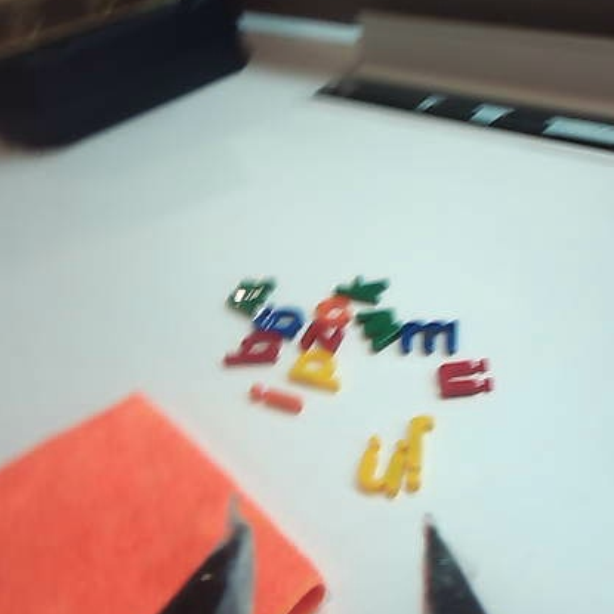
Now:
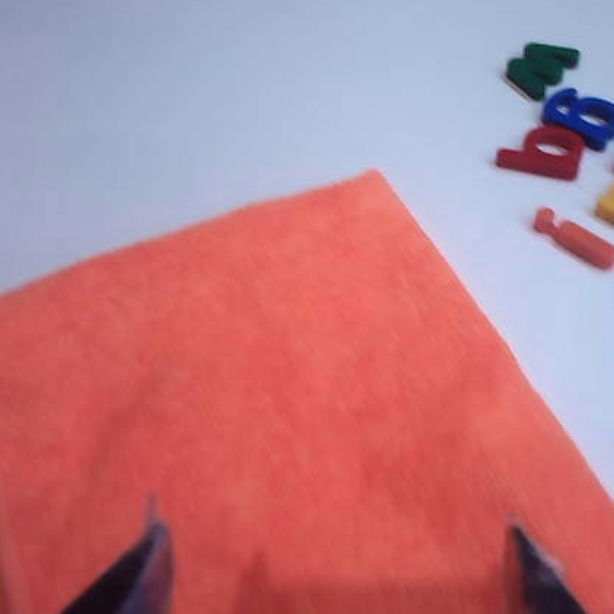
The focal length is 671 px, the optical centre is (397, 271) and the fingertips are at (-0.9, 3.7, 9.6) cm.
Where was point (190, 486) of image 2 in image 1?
out of view
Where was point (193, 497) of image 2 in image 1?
out of view
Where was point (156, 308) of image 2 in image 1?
out of view
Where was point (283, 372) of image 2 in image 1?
[81, 535]
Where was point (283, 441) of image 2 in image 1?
[84, 575]
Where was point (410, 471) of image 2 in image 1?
[167, 568]
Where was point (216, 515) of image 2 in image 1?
out of view
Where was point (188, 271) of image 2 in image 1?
[9, 492]
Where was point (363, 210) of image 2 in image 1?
[128, 421]
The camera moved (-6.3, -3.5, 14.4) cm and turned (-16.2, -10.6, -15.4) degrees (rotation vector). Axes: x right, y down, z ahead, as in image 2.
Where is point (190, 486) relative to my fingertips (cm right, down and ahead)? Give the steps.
Match in image 1: out of view, so can't triangulate
Depth ≈ 17.0 cm
Right of the camera = (x - centre x) * depth / focal length = (190 - 397) * 17.0 / 671 = -5.2 cm
Down from the camera = (y - centre y) * depth / focal length = (486 - 271) * 17.0 / 671 = 5.4 cm
From the fingertips = (right, down, depth) - fingertips = (-5.2, 5.4, 17.0) - (-0.9, 3.7, 9.6) = (-4.3, 1.7, 7.4) cm
Is that point where the fingertips would close? no
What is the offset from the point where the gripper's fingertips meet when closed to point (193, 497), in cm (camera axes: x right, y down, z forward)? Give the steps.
Match in image 1: out of view, so can't triangulate
Depth ≈ 16.8 cm
Right of the camera = (x - centre x) * depth / focal length = (193 - 397) * 16.8 / 671 = -5.1 cm
Down from the camera = (y - centre y) * depth / focal length = (497 - 271) * 16.8 / 671 = 5.7 cm
From the fingertips = (right, down, depth) - fingertips = (-5.1, 5.7, 16.8) - (-0.9, 3.7, 9.6) = (-4.2, 2.0, 7.2) cm
Is that point where the fingertips would close? no
